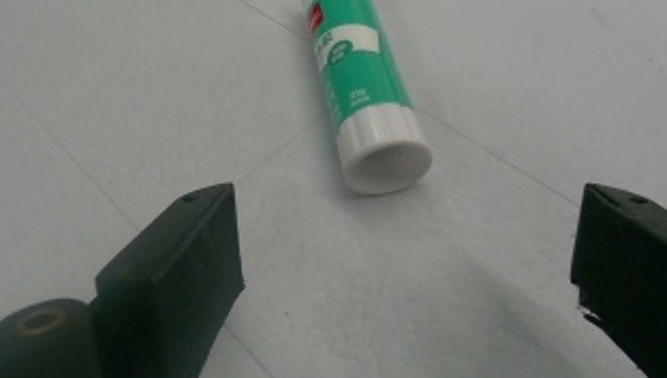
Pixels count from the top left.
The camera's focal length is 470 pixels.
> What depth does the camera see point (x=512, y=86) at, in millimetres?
It's 163 millimetres away.
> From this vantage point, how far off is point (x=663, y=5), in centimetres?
I'd say 17.8 centimetres.
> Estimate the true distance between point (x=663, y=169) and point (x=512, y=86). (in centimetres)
Somewhere around 5.6 centimetres.
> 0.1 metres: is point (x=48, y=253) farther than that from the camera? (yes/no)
yes
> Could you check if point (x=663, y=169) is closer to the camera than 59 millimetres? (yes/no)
no
